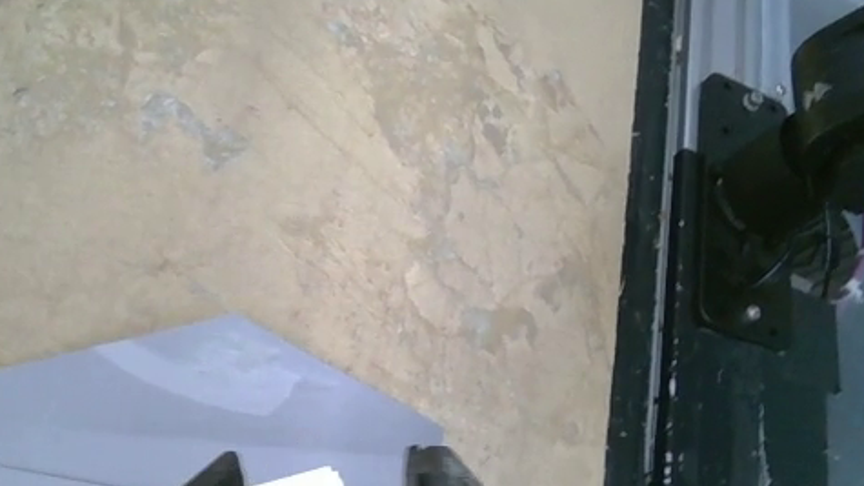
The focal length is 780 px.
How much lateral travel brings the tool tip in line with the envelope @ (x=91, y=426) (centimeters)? Left: 11.8 cm
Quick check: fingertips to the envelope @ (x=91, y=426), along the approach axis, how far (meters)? About 0.117 m
